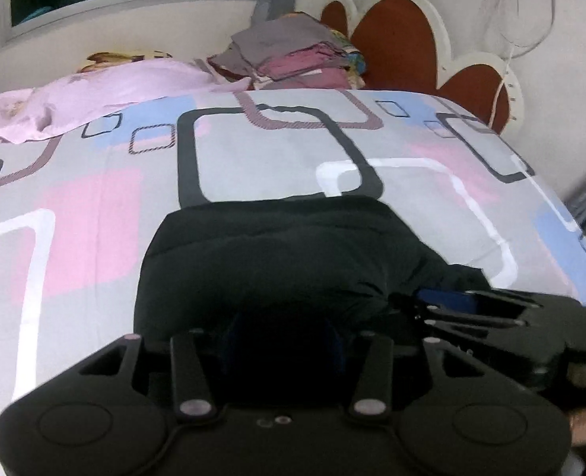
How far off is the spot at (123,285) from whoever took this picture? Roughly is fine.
The depth of the spot at (123,285) is 8in.
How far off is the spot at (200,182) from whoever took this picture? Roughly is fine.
The depth of the spot at (200,182) is 12in.
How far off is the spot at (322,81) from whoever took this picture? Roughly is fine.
The depth of the spot at (322,81) is 46in.
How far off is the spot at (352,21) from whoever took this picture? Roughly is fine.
The depth of the spot at (352,21) is 52in.
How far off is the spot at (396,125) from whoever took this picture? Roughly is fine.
The depth of the spot at (396,125) is 19in.
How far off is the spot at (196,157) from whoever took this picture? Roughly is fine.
The depth of the spot at (196,157) is 13in.
